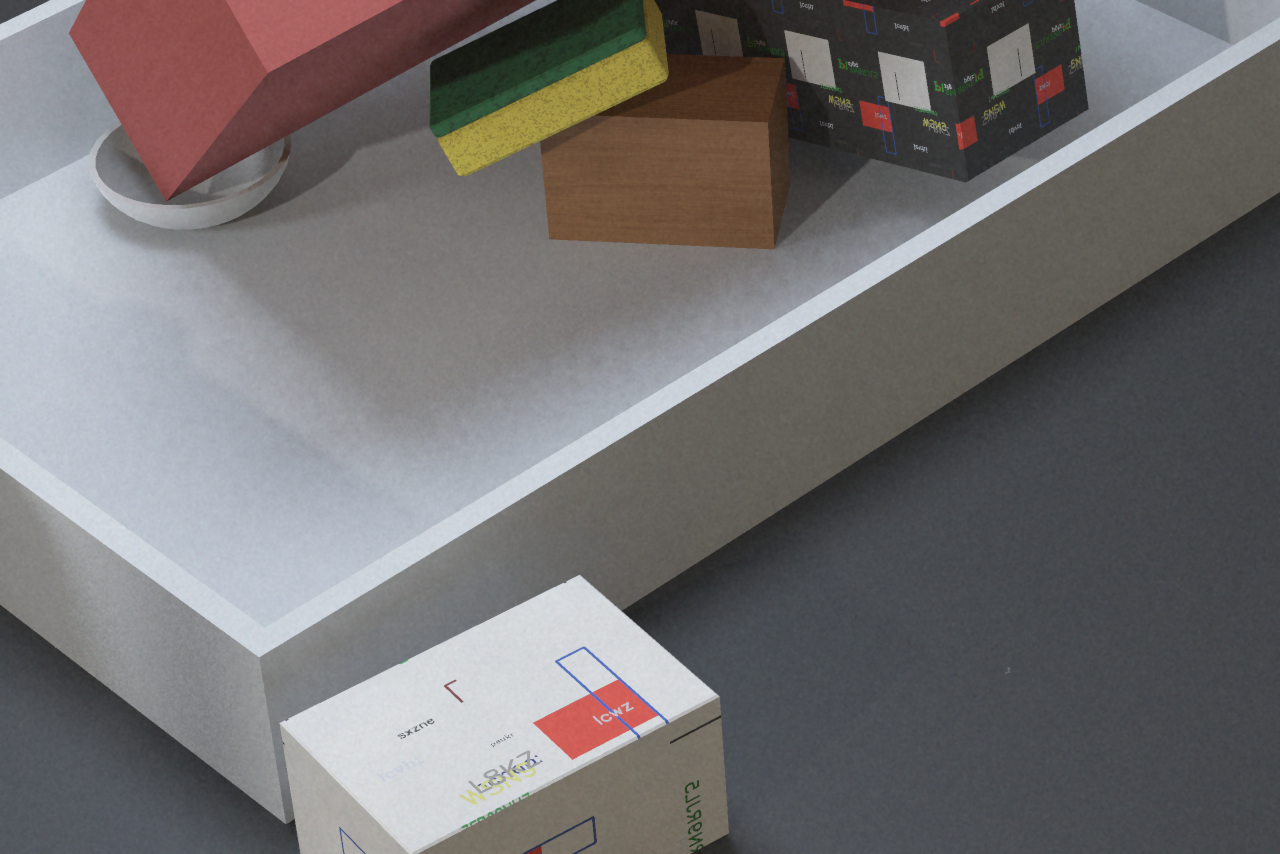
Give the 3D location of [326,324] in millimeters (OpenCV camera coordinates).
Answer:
(-125, -41, 1548)

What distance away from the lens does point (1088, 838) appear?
1290 mm

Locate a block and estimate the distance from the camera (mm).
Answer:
[678,160], 1552 mm

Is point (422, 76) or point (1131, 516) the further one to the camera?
point (422, 76)

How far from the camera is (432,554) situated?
1.314m

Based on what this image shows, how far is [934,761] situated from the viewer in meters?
1.325

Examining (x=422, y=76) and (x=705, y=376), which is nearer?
(x=705, y=376)

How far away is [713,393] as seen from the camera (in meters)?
1.383

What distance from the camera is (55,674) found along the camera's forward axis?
1391mm

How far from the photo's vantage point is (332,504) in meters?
1.455

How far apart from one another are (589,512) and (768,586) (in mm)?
82

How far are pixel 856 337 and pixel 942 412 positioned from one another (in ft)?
0.230

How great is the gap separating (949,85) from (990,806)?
333mm

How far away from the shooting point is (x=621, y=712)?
49.64 inches

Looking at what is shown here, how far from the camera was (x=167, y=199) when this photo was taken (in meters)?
1.590

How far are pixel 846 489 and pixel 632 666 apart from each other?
0.638 ft

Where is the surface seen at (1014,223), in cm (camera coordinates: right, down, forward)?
(14.2, -7.7, 146.6)

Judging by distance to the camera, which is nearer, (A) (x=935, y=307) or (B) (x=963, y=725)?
(B) (x=963, y=725)
